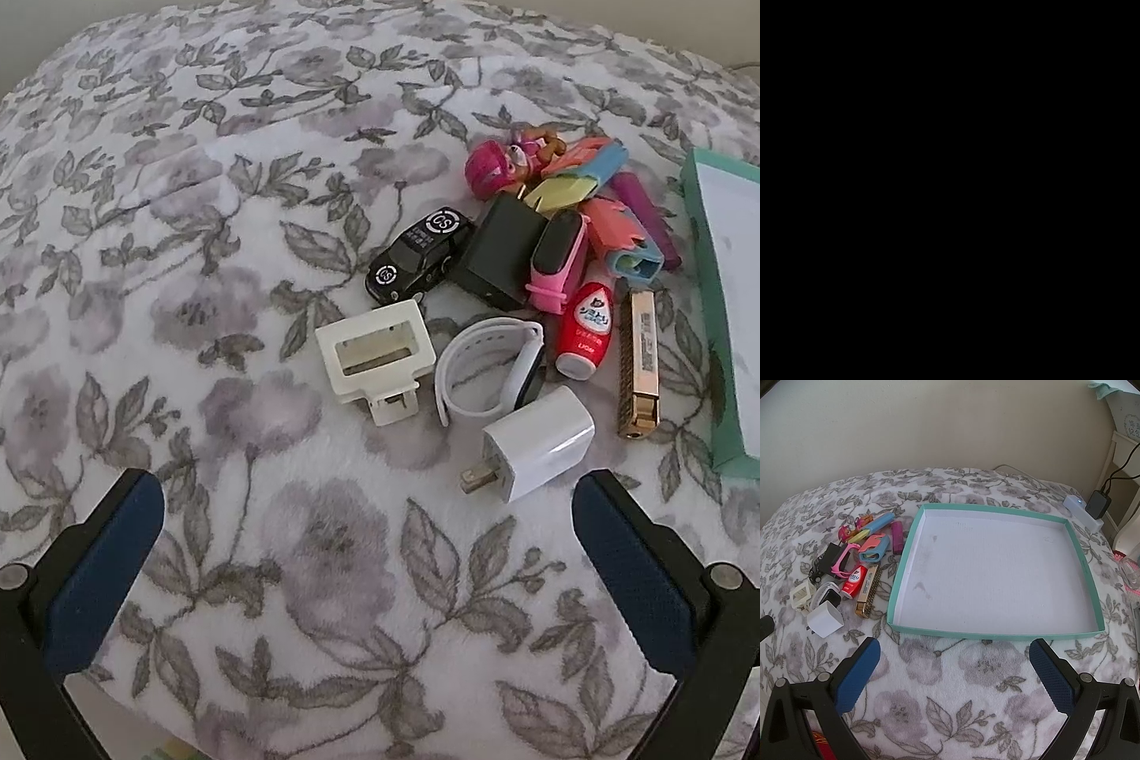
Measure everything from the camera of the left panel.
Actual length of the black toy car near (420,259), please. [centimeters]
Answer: 6.9 centimetres.
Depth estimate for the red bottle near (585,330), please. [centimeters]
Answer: 23.0 centimetres.
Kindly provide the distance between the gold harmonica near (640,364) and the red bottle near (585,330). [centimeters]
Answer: 3.4 centimetres.
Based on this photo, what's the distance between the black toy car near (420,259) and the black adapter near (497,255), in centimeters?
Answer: 4.2 centimetres.
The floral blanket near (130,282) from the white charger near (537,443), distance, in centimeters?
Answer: 26.5 centimetres.
